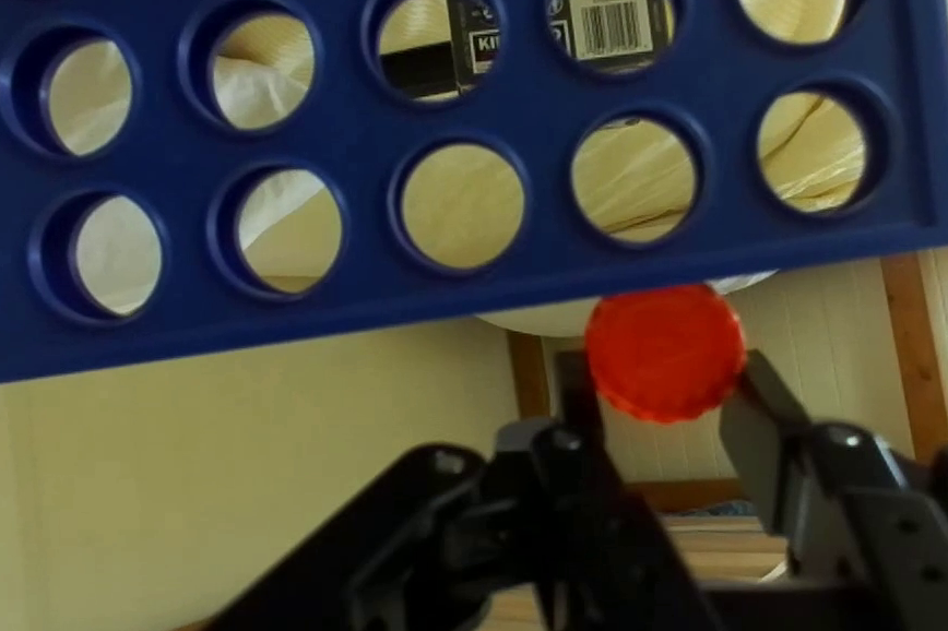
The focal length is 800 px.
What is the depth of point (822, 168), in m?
1.027
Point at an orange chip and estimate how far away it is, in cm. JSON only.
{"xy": [667, 349], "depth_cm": 15.4}
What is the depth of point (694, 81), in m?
0.148
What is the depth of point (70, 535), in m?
1.253
